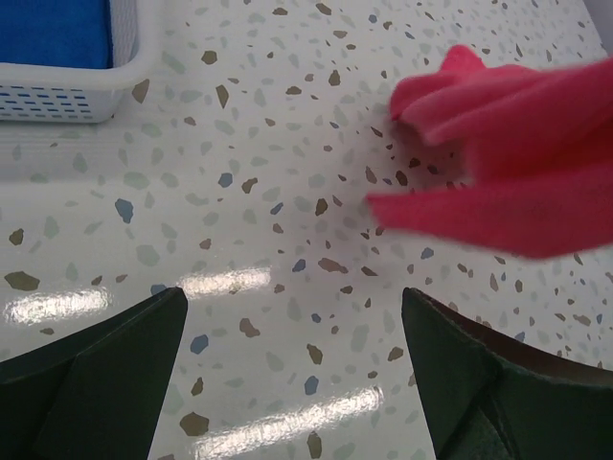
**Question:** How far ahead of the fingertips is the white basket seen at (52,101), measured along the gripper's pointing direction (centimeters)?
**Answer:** Approx. 15.6 centimeters.

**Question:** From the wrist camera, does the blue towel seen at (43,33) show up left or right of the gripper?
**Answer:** Left.

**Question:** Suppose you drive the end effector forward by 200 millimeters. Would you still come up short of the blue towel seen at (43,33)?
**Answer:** Yep.

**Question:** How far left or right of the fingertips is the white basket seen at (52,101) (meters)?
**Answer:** 0.169 meters left.

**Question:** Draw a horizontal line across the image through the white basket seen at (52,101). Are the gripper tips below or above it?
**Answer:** Below.

